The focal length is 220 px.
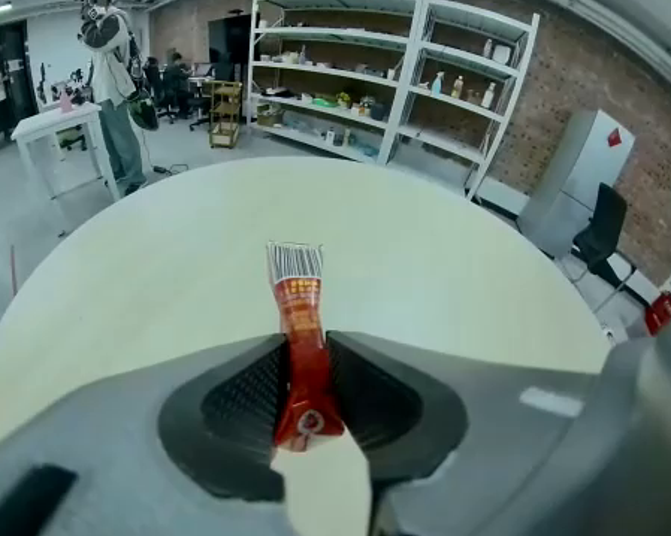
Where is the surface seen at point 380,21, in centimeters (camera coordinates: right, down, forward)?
(64.6, -274.2, 166.8)

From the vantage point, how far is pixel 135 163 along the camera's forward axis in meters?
1.251

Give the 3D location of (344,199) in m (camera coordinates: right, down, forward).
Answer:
(0.020, -0.136, 0.437)

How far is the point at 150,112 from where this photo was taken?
3.645ft

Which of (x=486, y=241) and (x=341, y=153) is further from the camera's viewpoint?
(x=341, y=153)

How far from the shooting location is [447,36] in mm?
1569

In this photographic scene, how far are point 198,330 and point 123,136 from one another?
6.393 feet

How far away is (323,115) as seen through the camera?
105.67 inches

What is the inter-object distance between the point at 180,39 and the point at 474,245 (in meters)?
6.080

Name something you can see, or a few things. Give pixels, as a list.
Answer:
- red wrapper (293, 296)

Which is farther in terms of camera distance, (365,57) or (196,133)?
(196,133)

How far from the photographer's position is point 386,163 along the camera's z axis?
2.266 m

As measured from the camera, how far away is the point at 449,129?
2.226 metres

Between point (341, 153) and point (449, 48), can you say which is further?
point (341, 153)

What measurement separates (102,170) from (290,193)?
2.435m

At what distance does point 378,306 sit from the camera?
0.283m

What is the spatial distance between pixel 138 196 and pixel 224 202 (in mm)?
174

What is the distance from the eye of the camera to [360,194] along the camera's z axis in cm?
46.4
